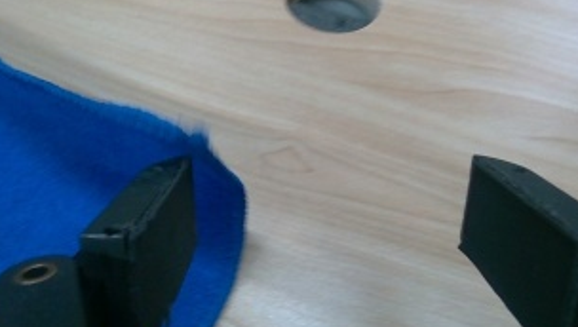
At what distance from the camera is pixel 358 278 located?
5.71 inches

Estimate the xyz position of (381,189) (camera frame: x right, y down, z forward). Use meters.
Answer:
(0.036, 0.010, 0.162)

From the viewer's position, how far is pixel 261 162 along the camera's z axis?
16.6cm

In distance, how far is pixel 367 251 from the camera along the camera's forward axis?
0.150 metres

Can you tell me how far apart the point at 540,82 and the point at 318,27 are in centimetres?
10.8

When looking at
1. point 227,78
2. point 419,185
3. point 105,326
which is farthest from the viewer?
point 227,78

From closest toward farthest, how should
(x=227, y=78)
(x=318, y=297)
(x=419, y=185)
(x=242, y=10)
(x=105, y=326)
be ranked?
(x=105, y=326) < (x=318, y=297) < (x=419, y=185) < (x=227, y=78) < (x=242, y=10)

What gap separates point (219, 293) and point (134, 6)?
0.489 feet

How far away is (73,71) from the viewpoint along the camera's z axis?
7.29 inches

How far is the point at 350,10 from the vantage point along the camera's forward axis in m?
0.211

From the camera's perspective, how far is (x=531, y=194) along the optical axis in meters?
0.077

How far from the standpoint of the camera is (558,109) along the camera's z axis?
18.3 centimetres

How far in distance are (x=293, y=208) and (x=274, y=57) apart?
7.6 cm

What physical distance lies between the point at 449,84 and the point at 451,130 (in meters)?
0.026

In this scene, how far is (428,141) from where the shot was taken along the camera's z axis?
0.567ft

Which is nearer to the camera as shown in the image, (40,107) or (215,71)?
(40,107)

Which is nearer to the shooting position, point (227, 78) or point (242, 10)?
point (227, 78)

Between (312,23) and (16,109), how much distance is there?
0.449 feet

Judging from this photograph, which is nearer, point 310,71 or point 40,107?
point 40,107

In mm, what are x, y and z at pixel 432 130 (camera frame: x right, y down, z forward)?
(61, -14, 176)

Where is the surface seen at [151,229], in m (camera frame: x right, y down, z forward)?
(-0.024, 0.011, 0.071)

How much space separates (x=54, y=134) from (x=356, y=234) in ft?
0.401

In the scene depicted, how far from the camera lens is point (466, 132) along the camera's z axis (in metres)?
0.176
